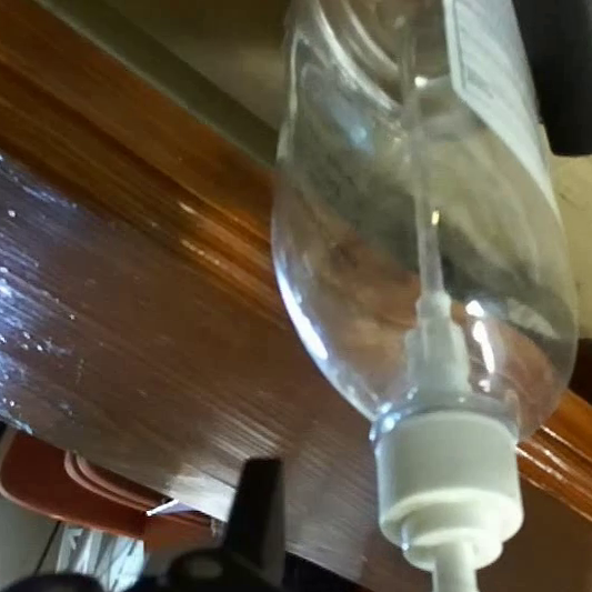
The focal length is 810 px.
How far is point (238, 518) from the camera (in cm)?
13.1
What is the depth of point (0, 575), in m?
4.08
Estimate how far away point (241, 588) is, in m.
0.11
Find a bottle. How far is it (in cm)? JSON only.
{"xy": [420, 237], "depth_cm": 18.8}
